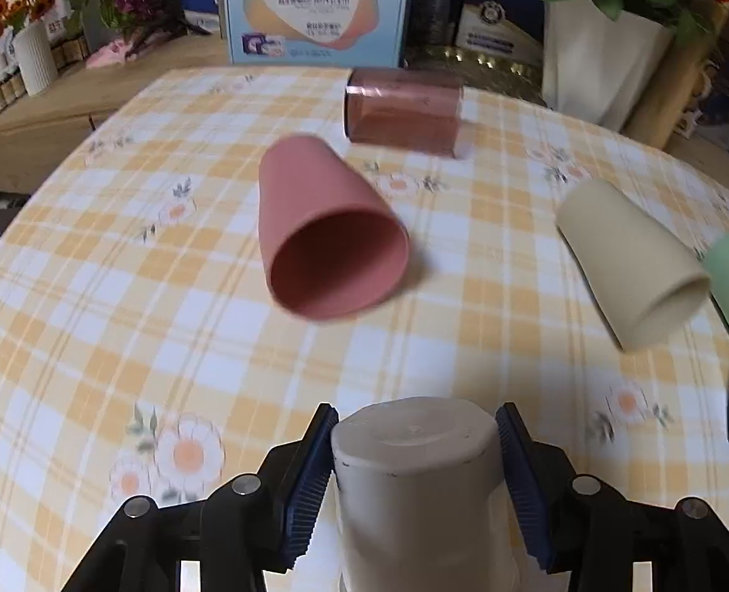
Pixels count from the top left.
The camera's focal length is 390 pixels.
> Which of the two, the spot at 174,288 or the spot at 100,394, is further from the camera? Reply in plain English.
In terms of distance to the camera, between the spot at 174,288 and the spot at 100,394 the larger belongs to the spot at 174,288.
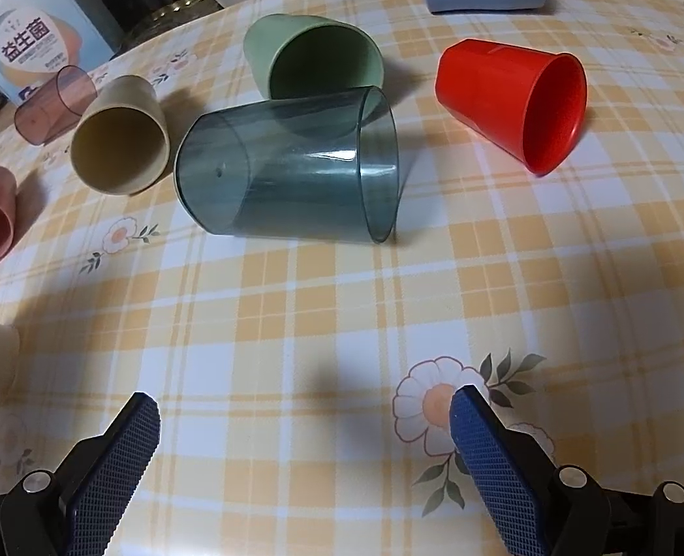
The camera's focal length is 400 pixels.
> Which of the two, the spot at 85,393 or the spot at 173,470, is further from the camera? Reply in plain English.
In terms of distance to the camera, between the spot at 85,393 and the spot at 173,470 the larger belongs to the spot at 85,393.
